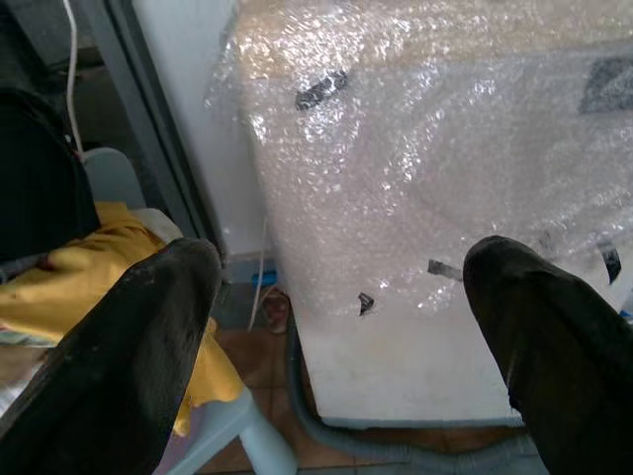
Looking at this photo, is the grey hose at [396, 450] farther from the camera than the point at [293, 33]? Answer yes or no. Yes
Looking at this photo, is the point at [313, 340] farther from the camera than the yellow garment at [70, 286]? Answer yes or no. Yes
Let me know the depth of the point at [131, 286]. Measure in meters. Roughly 0.070 meters
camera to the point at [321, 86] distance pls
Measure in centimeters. Roughly 36.0 centimeters
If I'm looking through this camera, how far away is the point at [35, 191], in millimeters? Roughly 290 millimeters
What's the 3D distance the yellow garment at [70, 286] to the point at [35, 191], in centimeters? Roughly 8.2 centimeters
